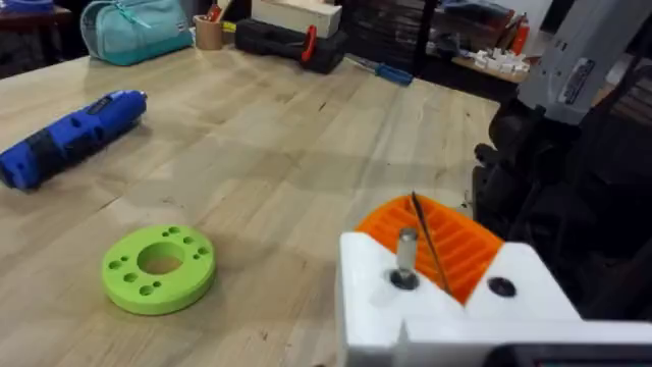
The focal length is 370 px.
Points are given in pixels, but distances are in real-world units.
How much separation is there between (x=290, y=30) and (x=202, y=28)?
191 mm

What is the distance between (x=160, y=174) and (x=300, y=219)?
0.577 feet

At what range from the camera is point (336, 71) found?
0.851 m

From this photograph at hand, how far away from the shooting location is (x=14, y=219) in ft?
1.148

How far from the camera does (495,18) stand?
1.383 metres

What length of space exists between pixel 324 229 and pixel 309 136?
0.698ft

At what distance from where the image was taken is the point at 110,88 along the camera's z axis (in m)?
0.593

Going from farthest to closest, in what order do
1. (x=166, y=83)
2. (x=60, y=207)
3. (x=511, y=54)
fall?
(x=511, y=54) > (x=166, y=83) > (x=60, y=207)

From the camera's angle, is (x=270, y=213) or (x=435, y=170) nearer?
(x=270, y=213)

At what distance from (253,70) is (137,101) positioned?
0.311 m

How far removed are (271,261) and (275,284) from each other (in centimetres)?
2.9

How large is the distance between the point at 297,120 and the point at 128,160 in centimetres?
26.9

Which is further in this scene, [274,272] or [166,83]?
[166,83]

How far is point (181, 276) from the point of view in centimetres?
30.9

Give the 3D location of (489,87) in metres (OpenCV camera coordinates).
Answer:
(0.565, -0.339, 1.259)

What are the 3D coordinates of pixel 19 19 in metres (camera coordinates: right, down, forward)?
(-0.872, -0.481, 1.067)

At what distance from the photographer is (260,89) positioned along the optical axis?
697 mm

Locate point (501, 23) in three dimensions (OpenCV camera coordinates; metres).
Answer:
(0.662, -0.604, 1.373)

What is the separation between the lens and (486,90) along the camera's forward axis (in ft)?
4.028

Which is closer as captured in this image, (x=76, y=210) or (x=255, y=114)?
(x=76, y=210)

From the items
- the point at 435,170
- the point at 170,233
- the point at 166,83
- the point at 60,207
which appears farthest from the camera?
the point at 166,83

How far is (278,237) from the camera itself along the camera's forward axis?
39.6 centimetres

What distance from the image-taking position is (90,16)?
62.7cm
